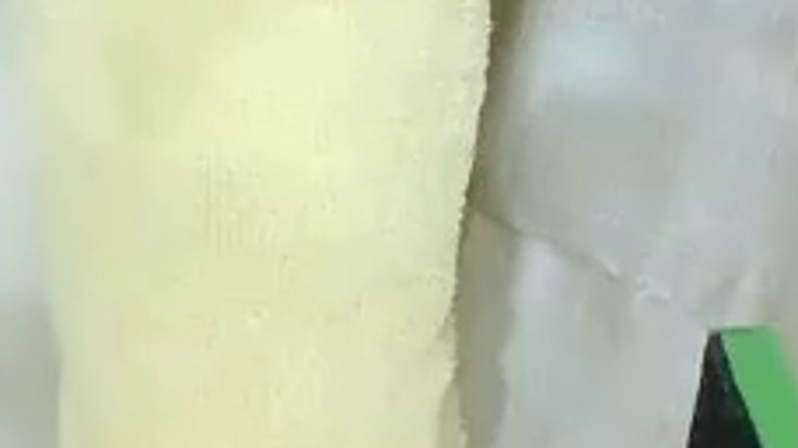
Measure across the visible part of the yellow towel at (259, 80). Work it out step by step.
Actual size ≈ 6.4 cm
Opposite edges: (33, 80), (481, 80)
Size in pixels = 481 − 33 = 448 px
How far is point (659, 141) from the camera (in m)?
0.224
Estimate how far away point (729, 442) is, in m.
0.120
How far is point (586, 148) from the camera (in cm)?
24.0
